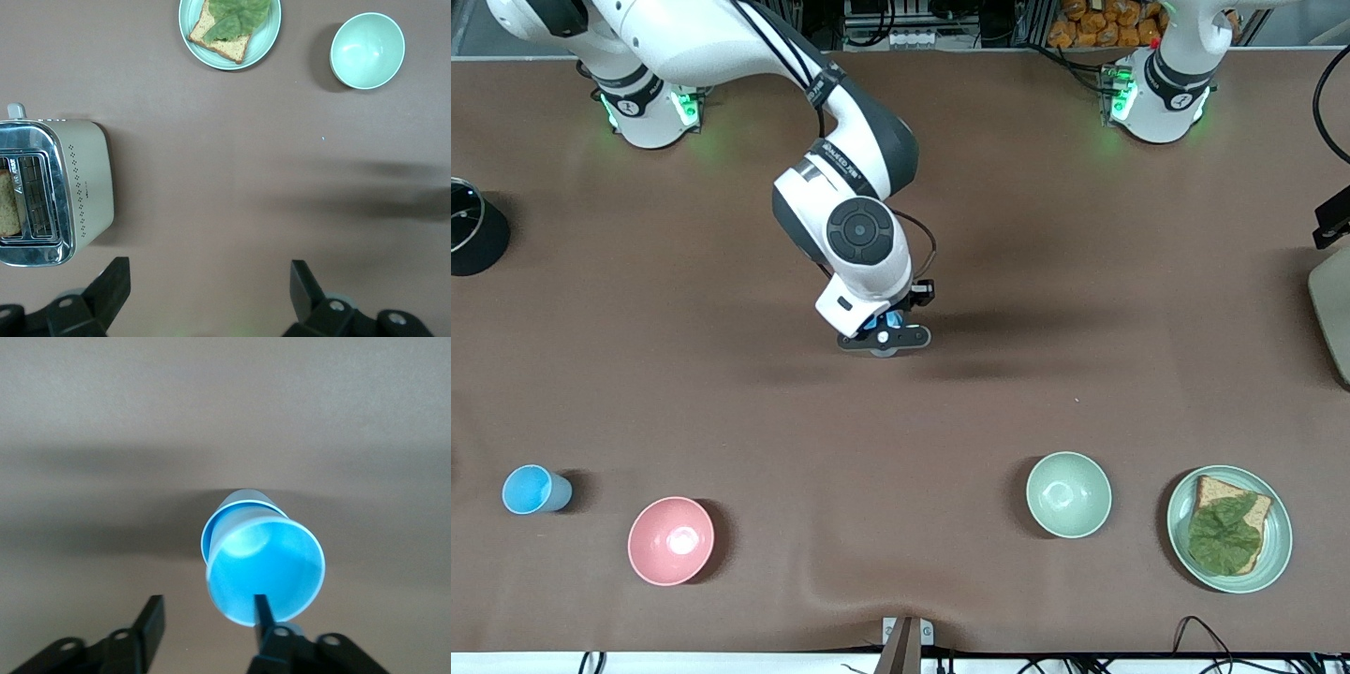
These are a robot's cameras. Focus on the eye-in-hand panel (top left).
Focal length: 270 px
1. Operator check: the toaster @ x=53, y=190 left or right of TCP?
a. right
b. left
b
2. gripper pushed 20 centimeters where it points... still short of the toaster @ x=53, y=190?
a. No
b. Yes
b
